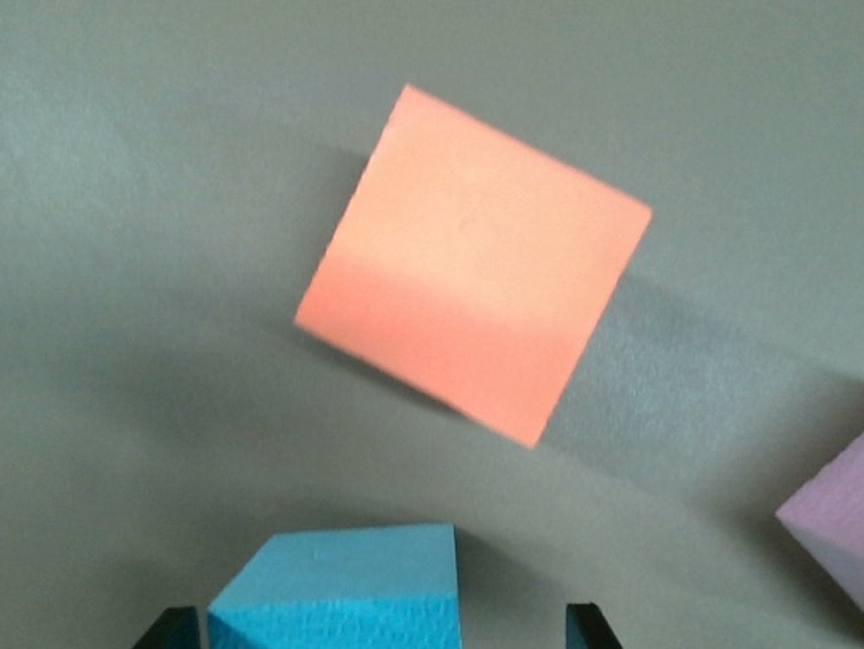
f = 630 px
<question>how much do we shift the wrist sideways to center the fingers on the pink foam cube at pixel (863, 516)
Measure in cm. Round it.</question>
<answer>I'd say 13cm to the right.</answer>
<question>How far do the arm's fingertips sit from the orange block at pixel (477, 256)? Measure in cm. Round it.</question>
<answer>roughly 10cm</answer>
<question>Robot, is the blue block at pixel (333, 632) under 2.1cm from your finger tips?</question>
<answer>No.</answer>
